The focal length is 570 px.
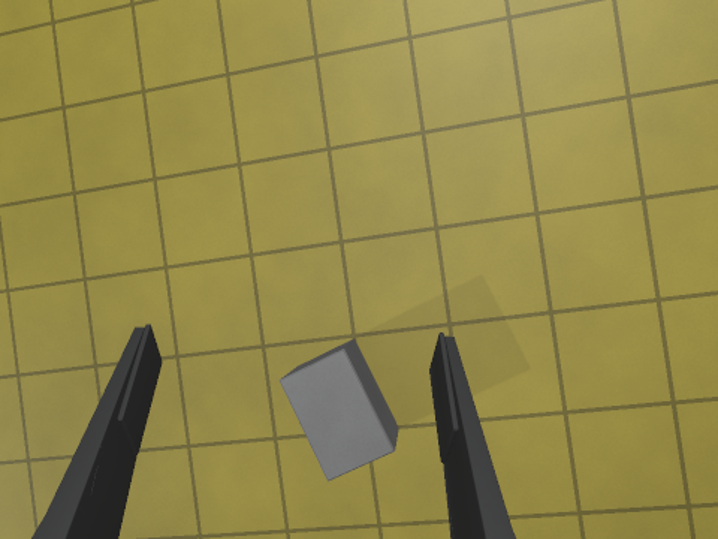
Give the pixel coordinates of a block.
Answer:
(341, 410)

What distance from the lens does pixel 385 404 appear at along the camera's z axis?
249 mm

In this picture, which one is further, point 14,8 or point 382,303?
point 14,8

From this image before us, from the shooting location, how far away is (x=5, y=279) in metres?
0.28

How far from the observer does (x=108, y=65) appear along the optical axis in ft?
0.89

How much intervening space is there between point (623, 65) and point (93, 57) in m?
0.24

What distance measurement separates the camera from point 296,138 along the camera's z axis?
26.1 centimetres

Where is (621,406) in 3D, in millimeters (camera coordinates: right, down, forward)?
(109, 57, 245)

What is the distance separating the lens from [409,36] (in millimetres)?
255

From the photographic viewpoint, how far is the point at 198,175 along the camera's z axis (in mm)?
266

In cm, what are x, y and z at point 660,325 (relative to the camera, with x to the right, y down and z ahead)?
(12.4, 2.3, 24.3)

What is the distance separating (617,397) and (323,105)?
0.584 feet

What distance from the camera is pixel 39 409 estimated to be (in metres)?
0.28

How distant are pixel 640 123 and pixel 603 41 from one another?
3.8 cm

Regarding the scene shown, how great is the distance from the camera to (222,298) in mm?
265

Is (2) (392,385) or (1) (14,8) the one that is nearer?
(2) (392,385)

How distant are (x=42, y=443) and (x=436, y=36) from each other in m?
0.27
